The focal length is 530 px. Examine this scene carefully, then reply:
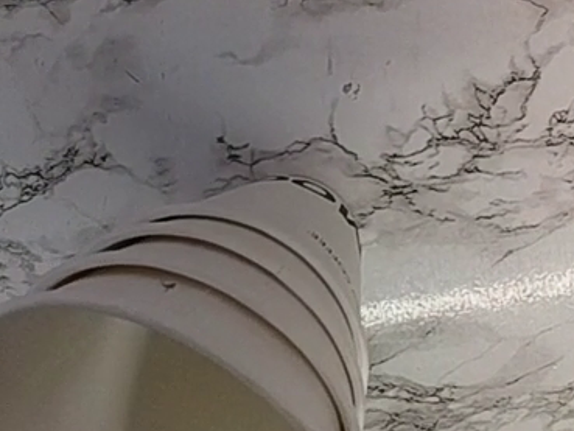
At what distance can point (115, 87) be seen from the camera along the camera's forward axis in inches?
9.74

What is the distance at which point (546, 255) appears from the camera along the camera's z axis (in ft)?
0.723

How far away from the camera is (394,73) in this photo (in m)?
0.217

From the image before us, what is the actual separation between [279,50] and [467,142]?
0.303 feet

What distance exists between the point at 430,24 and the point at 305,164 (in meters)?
0.083

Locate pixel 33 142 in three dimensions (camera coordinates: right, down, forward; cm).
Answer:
(-14.1, -3.9, 26.7)

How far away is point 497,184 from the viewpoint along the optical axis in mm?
218

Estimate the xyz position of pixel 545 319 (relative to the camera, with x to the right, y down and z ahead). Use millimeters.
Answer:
(123, 51, 228)

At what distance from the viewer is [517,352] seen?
23.5cm

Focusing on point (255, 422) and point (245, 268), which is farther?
point (255, 422)

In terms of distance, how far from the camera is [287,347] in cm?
9.0

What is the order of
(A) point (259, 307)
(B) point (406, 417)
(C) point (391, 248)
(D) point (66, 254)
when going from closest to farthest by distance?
(A) point (259, 307) → (C) point (391, 248) → (B) point (406, 417) → (D) point (66, 254)

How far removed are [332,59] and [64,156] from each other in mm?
150

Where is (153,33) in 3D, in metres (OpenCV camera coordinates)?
(-0.065, -0.086, 0.236)

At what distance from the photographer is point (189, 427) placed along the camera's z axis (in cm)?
14.4

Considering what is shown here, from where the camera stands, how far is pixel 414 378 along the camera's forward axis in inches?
9.85

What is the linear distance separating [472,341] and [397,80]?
0.129 m

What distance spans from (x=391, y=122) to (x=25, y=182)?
20.2 cm

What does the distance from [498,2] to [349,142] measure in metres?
0.091

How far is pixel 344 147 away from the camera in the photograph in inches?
9.03

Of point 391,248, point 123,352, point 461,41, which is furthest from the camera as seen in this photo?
point 391,248

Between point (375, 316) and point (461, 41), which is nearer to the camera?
point (461, 41)

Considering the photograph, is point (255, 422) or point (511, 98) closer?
point (255, 422)
